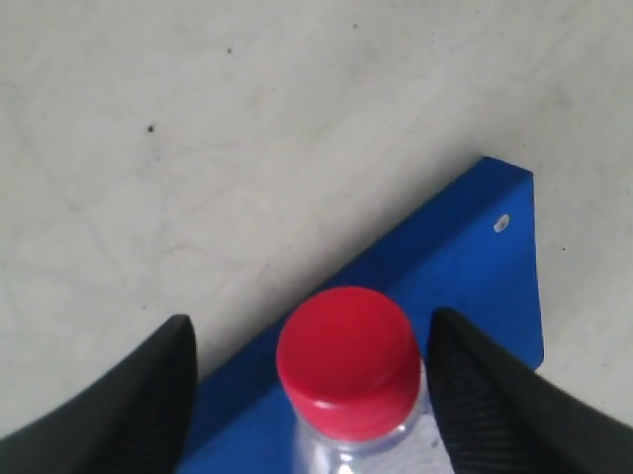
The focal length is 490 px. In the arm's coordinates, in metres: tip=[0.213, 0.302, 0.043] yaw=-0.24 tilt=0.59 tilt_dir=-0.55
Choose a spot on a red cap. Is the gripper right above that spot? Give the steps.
Red cap: pixel (346, 360)
Going straight down, the gripper lands at: (321, 353)
Offset right in the image ≈ -0.004 m
Offset up in the image ≈ 0.011 m
Image right, in the arm's axes = (cos(yaw), sin(yaw)) = (cos(-0.24), sin(-0.24)) = (0.971, -0.238)
Image up, in the arm's axes = (-sin(yaw), cos(yaw)) = (0.238, 0.971)
Move = offset right · image right + offset up · image up = -0.004 · (0.971, -0.238) + 0.011 · (0.238, 0.971) = (-0.001, 0.012) m
New position = tip + move = (0.213, 0.302) + (-0.001, 0.012) = (0.212, 0.314) m
Length of the move = √((-0.001)² + 0.012²) = 0.012 m
Lined up (within 0.02 m)? 0.012 < 0.02, so yes
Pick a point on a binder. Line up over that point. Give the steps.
Binder: pixel (475, 257)
Going straight down, the gripper lands at: (321, 353)
Offset right in the image ≈ 0.086 m
Offset up in the image ≈ -0.016 m, after correcting for the viewing angle (in raw pixels, the point is above the landing spot)
Image right, in the arm's axes = (cos(yaw), sin(yaw)) = (cos(-0.24), sin(-0.24)) = (0.971, -0.238)
Image up, in the arm's axes = (-sin(yaw), cos(yaw)) = (0.238, 0.971)
Move = offset right · image right + offset up · image up = 0.086 · (0.971, -0.238) + (-0.016) · (0.238, 0.971) = (0.080, -0.036) m
New position = tip + move = (0.213, 0.302) + (0.080, -0.036) = (0.293, 0.266) m
Length of the move = √(0.080² + (-0.036)²) = 0.088 m
Lined up before moving (within 0.02 m)? 0.088 ≥ 0.02, so no
